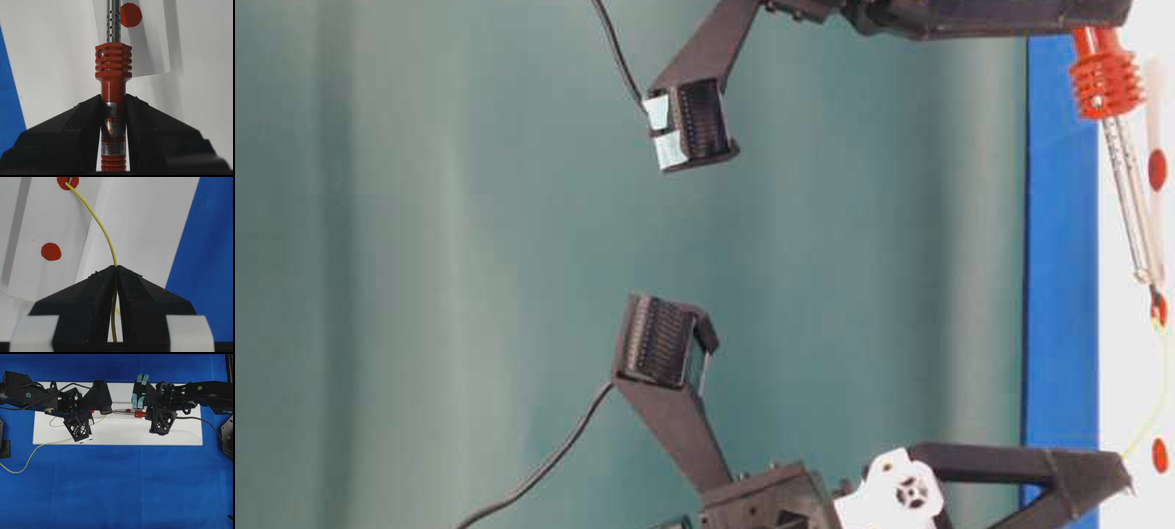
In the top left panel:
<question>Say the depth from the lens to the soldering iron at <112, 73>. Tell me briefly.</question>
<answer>That's 14.8 centimetres.</answer>
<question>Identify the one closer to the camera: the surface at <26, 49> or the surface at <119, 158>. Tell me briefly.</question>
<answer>Looks like the surface at <119, 158>.</answer>
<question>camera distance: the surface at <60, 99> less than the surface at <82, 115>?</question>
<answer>no</answer>
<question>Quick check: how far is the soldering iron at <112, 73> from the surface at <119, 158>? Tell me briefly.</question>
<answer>Straight line: 5.3 centimetres.</answer>
